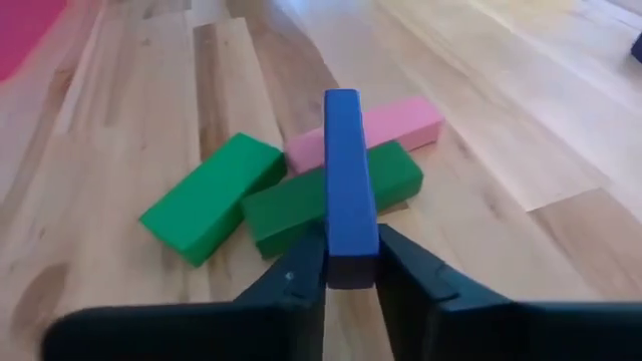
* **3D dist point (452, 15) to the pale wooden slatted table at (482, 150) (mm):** 150
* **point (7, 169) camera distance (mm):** 178
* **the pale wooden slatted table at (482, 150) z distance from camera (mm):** 161
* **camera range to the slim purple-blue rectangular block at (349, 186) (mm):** 103
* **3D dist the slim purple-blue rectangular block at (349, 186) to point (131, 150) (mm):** 140
